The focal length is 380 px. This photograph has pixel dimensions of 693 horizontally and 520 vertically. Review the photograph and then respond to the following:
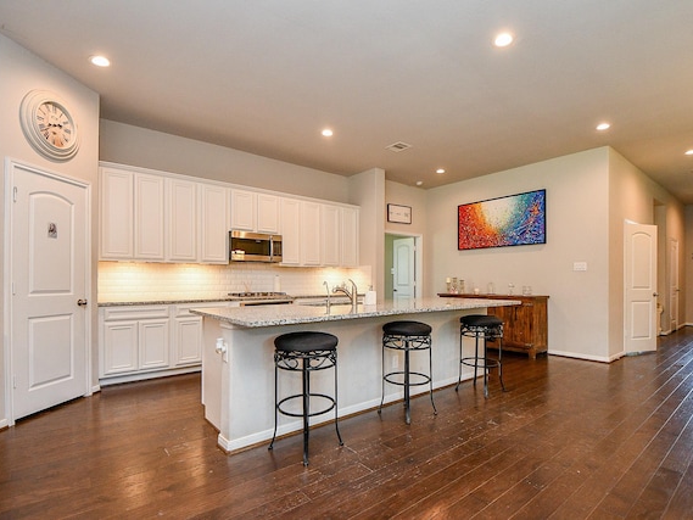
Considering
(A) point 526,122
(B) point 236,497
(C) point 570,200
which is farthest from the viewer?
(C) point 570,200

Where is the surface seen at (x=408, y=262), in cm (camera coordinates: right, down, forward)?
(127, 5, 767)

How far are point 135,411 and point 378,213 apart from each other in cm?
425

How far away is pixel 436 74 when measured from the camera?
11.0 feet

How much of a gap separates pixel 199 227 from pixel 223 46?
2.37 metres

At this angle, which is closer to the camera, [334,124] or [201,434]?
[201,434]

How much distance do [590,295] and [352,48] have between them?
15.1 feet

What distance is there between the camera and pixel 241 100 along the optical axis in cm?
390

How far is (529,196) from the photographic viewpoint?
592 centimetres

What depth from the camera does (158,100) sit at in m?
3.95

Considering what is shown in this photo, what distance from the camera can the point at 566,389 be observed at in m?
3.84

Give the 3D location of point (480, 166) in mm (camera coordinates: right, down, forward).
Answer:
(2181, -1523, 6099)

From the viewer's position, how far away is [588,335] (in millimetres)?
5216

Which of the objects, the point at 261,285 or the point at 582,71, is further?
the point at 261,285

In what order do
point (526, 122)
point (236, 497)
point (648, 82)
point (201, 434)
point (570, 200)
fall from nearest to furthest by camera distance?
point (236, 497) < point (201, 434) < point (648, 82) < point (526, 122) < point (570, 200)

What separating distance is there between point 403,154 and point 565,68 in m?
2.55

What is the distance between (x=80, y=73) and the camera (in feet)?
11.5

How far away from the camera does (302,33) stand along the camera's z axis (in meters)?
2.84

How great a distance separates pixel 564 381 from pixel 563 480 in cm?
229

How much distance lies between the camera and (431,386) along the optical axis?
12.1 ft

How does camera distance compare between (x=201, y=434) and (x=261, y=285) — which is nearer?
(x=201, y=434)

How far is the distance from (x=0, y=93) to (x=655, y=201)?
9540mm

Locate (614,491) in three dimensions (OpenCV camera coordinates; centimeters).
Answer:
(146, 126, 202)
